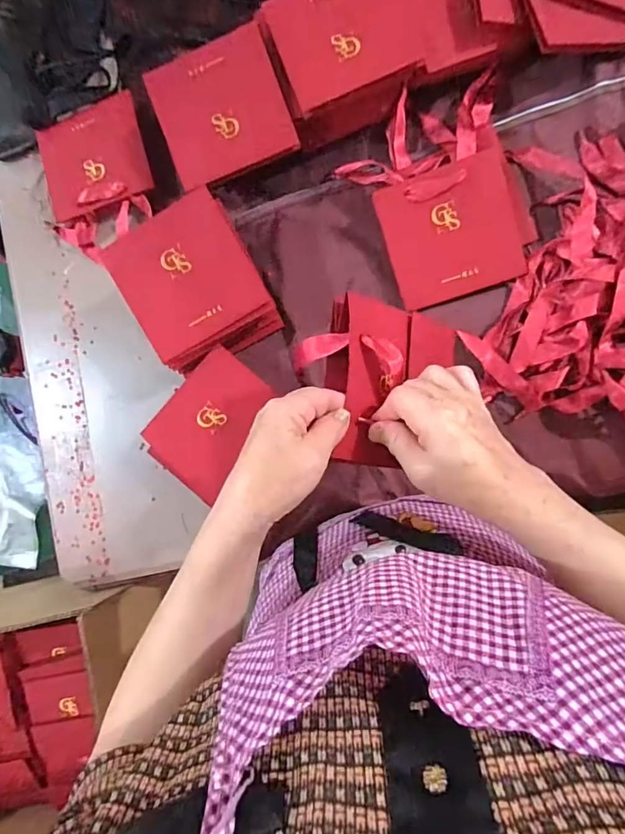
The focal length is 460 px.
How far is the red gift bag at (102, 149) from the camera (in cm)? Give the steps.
Endpoints: (45, 177), (142, 138)
Actual size ≈ 13.5 cm
Size in the image = √((142 − 45)² + (177 − 138)²) = 105 px
Distance = focal length × actual size ÷ size in the image = 460 × 13.5 ÷ 105 = 59.1 cm
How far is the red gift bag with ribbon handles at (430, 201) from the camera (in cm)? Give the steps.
Endpoints: (404, 87), (461, 297)
Actual size ≈ 24.8 cm
Size in the image = √((461 − 404)² + (297 − 87)²) = 218 px
Distance = focal length × actual size ÷ size in the image = 460 × 24.8 ÷ 218 = 52.3 cm
